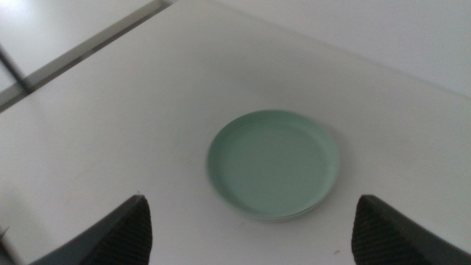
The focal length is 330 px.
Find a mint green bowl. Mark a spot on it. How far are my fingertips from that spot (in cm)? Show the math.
Where the fingertips would meet: pixel (251, 223), depth ≈ 11.9 cm
Mint green bowl: pixel (274, 163), depth ≈ 48.8 cm
Ahead = object depth − fingertip depth = 48.8 − 11.9 = 36.9 cm
Right of the fingertips ≈ 5.7 cm
Down from the fingertips ≈ 1.1 cm
Straight-line distance = √(ahead² + right² + down²) = √(36.9² + 5.7² + 1.1²) = 37.4 cm
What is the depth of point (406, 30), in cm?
52.5
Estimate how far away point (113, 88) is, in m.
0.651
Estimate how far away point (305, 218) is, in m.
0.432
